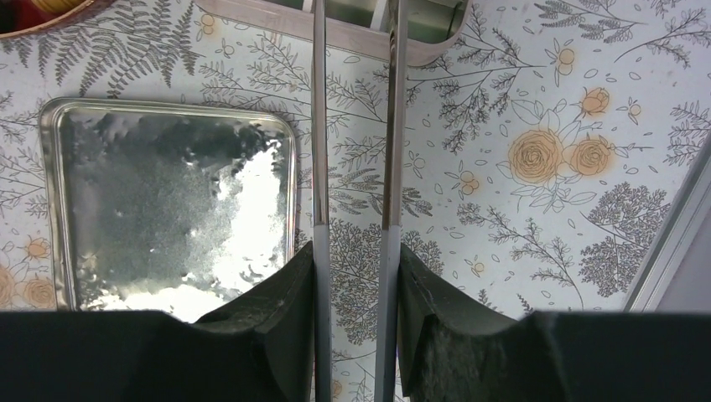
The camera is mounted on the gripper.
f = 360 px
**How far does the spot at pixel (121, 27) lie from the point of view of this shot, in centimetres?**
25.2 centimetres

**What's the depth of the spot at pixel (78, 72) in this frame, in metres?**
0.259 metres

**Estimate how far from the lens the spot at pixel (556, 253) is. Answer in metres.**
0.279 metres

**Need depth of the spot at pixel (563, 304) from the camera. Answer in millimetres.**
287 millimetres

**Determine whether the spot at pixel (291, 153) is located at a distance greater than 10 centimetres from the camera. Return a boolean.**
True

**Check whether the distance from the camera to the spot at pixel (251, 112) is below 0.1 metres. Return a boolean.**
False

